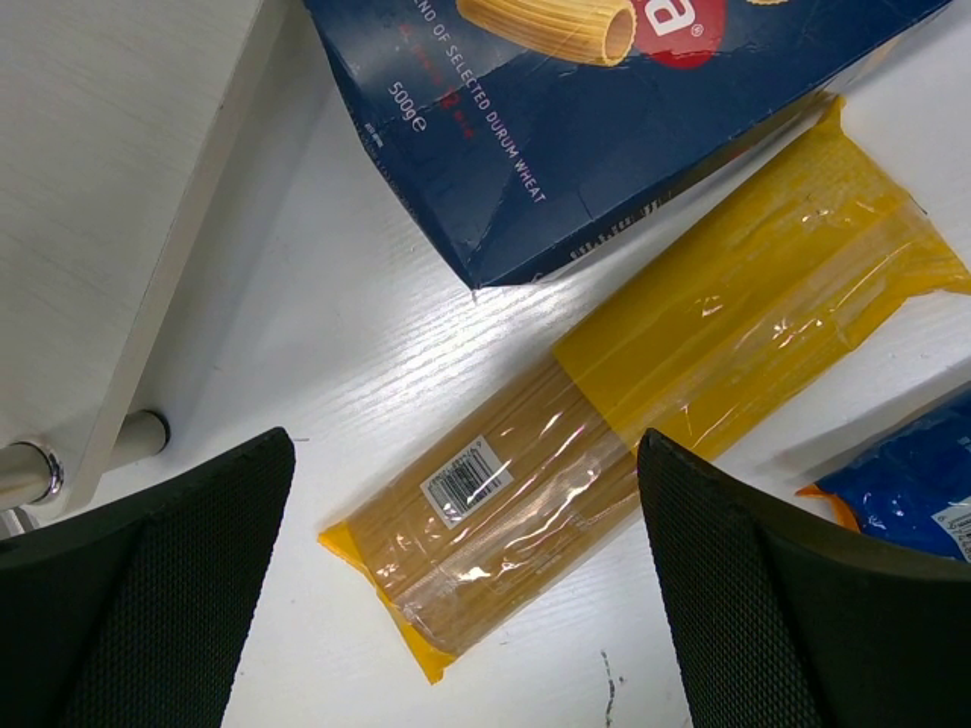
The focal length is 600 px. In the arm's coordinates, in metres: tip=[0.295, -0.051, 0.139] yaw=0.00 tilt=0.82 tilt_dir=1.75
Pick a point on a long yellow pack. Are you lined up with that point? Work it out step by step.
Long yellow pack: pixel (807, 258)
Spot straight below the gripper: (520, 387)
Error right in the picture ≈ 0.109 m
Error up in the picture ≈ 0.052 m
Picture right, in the arm's axes = (cos(yaw), sin(yaw)) = (cos(0.00), sin(0.00)) = (1.000, 0.000)
Picture up, in the arm's axes = (-sin(yaw), cos(yaw)) = (0.000, 1.000)
Move = error right * picture right + error up * picture up = 0.109 * (1.000, 0.000) + 0.052 * (0.000, 1.000) = (0.109, 0.052) m
Goal = tip + move = (0.295, -0.051) + (0.109, 0.052) = (0.404, 0.001) m
Distance to move = sqrt(0.109^2 + 0.052^2) = 0.121 m
Lined up (within 0.02 m)? 0.121 >= 0.02, so no
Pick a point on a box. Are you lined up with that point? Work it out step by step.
Box: pixel (527, 125)
Spot straight below the gripper: (520, 387)
Error right in the picture ≈ 0.008 m
Error up in the picture ≈ 0.094 m
Picture right, in the arm's axes = (cos(yaw), sin(yaw)) = (cos(0.00), sin(0.00)) = (1.000, 0.000)
Picture up, in the arm's axes = (-sin(yaw), cos(yaw)) = (0.000, 1.000)
Move = error right * picture right + error up * picture up = 0.008 * (1.000, 0.000) + 0.094 * (0.000, 1.000) = (0.008, 0.094) m
Goal = tip + move = (0.295, -0.051) + (0.008, 0.094) = (0.303, 0.043) m
Distance to move = sqrt(0.008^2 + 0.094^2) = 0.094 m
Lined up (within 0.02 m)? 0.094 >= 0.02, so no
